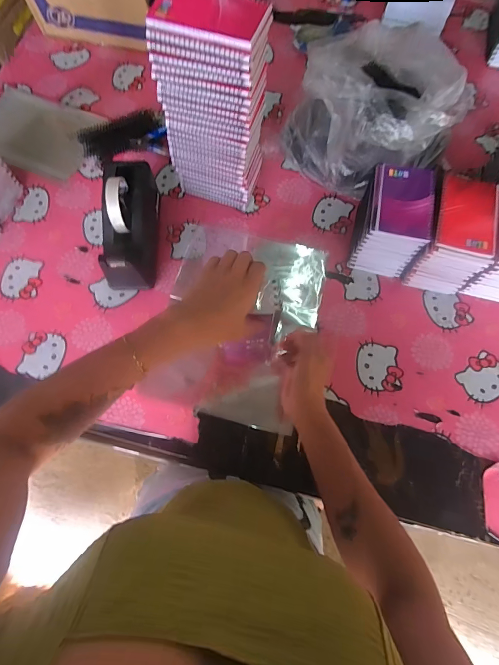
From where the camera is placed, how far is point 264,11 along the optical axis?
16.36 inches

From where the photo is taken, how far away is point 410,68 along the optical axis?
540 millimetres

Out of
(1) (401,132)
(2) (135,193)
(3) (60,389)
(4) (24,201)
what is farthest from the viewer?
(4) (24,201)

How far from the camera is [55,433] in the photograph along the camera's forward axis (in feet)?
1.10

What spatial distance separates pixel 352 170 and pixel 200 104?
26.4cm

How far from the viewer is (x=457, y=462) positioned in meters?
0.53

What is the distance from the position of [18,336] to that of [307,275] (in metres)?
0.51

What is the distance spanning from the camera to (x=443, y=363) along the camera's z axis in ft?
1.87

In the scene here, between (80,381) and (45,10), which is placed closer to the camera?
(80,381)

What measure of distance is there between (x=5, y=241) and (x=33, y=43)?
0.55 metres

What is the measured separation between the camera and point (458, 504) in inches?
20.05

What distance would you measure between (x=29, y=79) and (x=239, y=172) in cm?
61.4

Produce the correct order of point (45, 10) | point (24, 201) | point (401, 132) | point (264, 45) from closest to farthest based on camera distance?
point (264, 45) → point (401, 132) → point (24, 201) → point (45, 10)

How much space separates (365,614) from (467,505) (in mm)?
375

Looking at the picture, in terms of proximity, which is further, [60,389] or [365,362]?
[365,362]

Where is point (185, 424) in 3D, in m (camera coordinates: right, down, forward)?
(-0.101, 0.144, 0.540)

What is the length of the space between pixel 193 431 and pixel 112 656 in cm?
36.5

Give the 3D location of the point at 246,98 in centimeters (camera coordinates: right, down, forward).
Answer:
(-0.4, -30.5, 45.1)

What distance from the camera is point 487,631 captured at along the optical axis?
4.051ft

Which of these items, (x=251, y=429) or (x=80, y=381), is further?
(x=251, y=429)

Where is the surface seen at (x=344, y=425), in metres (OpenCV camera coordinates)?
(0.150, 0.148, 0.548)

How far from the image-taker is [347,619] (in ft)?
0.72

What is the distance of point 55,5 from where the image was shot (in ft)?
2.54
